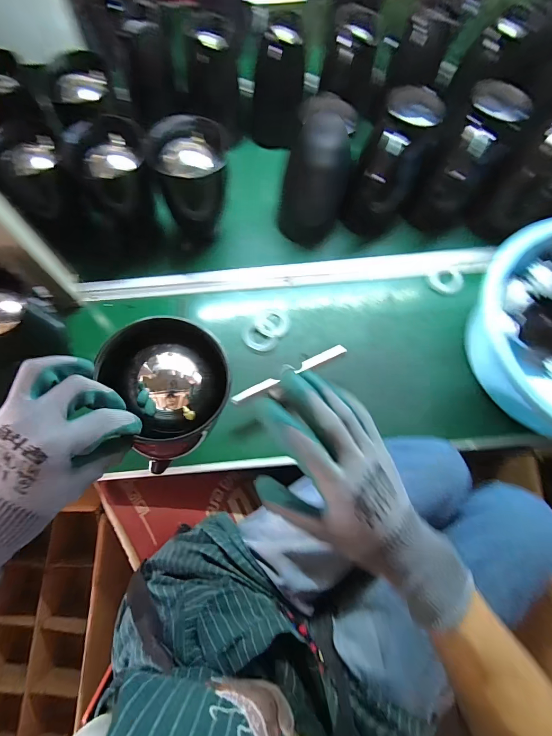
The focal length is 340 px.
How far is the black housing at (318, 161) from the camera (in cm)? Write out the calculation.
Endpoints: (336, 96), (299, 245)
Actual size: about 27.0 cm
Apparent size = sqrt((336 - 299)^2 + (245 - 96)^2) = 154 px
Depth = focal length * actual size / apparent size = 340 * 27.0 / 154 = 59.6 cm
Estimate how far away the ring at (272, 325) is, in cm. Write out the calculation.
Endpoints: (253, 324), (290, 324)
Actual size: about 6.9 cm
Apparent size = 290 - 253 = 37 px
Depth = focal length * actual size / apparent size = 340 * 6.9 / 37 = 63.4 cm
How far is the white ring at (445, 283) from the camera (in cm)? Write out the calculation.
Endpoints: (426, 281), (464, 281)
Actual size: about 7.3 cm
Apparent size = 464 - 426 = 38 px
Depth = focal length * actual size / apparent size = 340 * 7.3 / 38 = 65.3 cm
